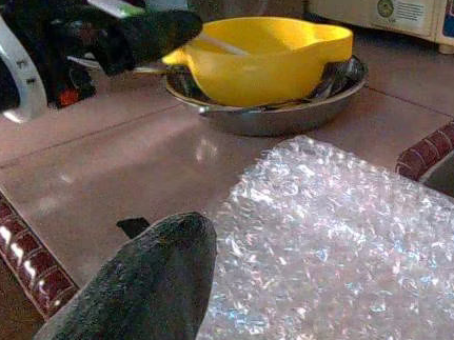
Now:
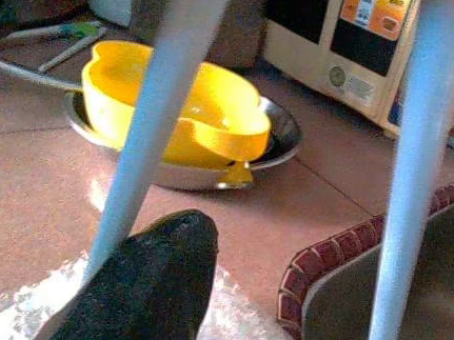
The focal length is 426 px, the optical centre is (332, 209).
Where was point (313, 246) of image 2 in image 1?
[411, 148]
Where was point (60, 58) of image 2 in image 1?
hidden
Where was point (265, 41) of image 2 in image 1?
out of view
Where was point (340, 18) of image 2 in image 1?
out of view
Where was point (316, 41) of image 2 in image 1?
out of view
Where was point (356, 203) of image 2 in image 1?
[435, 110]
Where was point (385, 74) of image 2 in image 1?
out of view
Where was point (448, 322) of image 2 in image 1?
out of view
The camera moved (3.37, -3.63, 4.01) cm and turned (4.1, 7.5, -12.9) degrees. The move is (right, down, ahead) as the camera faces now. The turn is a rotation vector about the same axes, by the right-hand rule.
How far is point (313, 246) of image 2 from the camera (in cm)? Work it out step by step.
In image 1: (411, 148)
Lens distortion: small
Corrected for the turn = (411, 148) rotated by (-4.1, -7.5, 12.9) degrees = (362, 192)
Shift in y = 192 - 246 = -54 px
Pixels from centre = 192 - 209 = -17 px
Depth = (focal length * move down - pixels from centre * move ahead) / shift = (426 * (-3.63) - (-17) * 4.01) / (-54) = (-1546.38 - (-68.17)) / (-54) = -1478.21 / (-54) = 27.4 cm
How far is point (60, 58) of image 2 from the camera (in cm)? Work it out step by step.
In image 1: hidden, so can't triangulate
Estimated depth ~ 38.4 cm
